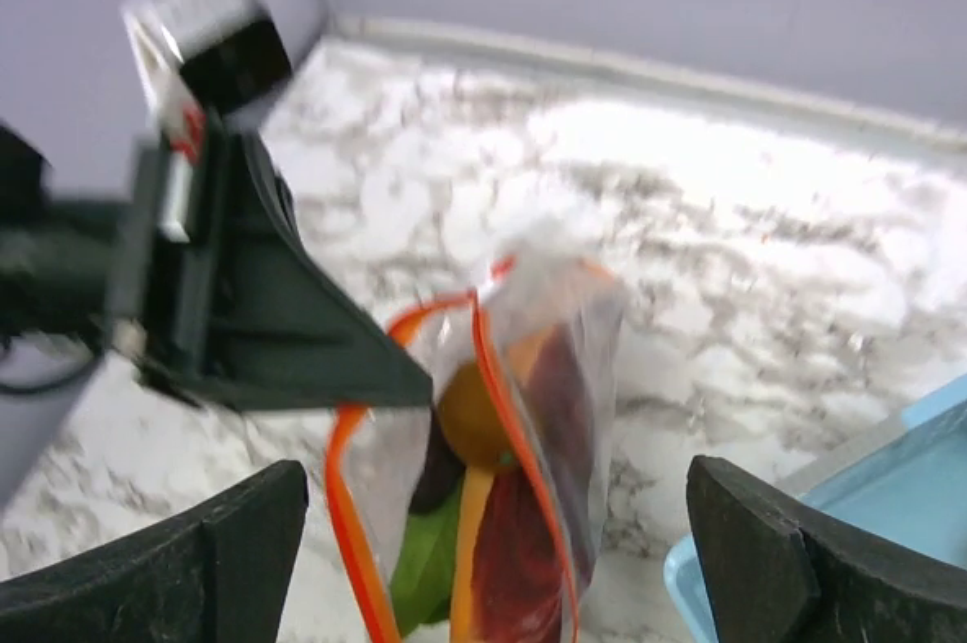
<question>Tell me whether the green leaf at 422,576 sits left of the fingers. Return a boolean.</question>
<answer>true</answer>
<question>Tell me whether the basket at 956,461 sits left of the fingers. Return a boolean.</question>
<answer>false</answer>
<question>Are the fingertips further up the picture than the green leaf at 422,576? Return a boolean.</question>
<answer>true</answer>
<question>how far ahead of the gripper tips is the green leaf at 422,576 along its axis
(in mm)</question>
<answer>66 mm</answer>
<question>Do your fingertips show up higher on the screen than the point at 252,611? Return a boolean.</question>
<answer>true</answer>
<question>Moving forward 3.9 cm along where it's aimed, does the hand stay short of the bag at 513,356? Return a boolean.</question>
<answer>true</answer>
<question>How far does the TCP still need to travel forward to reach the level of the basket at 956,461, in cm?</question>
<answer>12.2 cm</answer>
